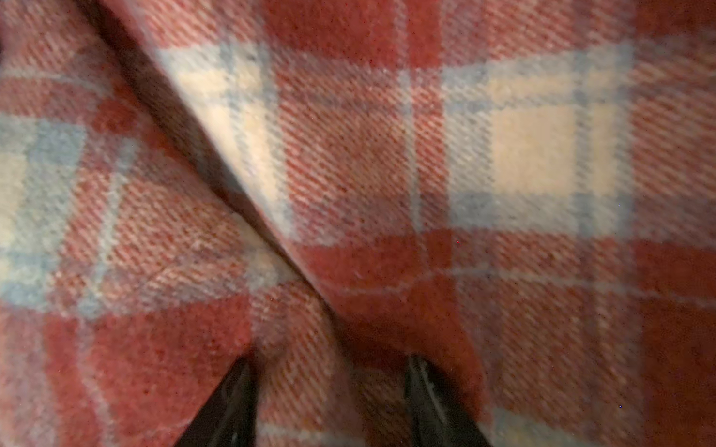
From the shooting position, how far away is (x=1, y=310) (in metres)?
0.091

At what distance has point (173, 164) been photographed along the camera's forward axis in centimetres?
9.2

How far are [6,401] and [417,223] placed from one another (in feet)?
0.455

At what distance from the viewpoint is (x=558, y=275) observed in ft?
0.298

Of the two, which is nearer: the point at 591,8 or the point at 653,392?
the point at 591,8

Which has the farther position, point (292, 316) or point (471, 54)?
point (292, 316)

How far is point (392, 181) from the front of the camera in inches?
3.51

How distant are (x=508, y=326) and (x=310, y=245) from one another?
0.060 m

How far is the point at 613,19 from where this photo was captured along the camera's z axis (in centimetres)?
6.7

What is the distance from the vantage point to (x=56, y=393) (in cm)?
9.6

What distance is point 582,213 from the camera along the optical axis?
0.272 feet

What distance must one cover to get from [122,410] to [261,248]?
0.195 feet

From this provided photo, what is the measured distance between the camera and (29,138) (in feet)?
0.270

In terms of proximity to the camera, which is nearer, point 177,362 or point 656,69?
point 656,69

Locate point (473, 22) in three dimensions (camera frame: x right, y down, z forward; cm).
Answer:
(2.6, -4.2, 7.2)

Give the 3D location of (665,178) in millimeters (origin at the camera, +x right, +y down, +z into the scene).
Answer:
(67, -10, 75)

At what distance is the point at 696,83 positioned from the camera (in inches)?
2.66

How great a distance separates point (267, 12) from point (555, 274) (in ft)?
0.312

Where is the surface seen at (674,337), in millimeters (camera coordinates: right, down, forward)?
(77, 25, 87)
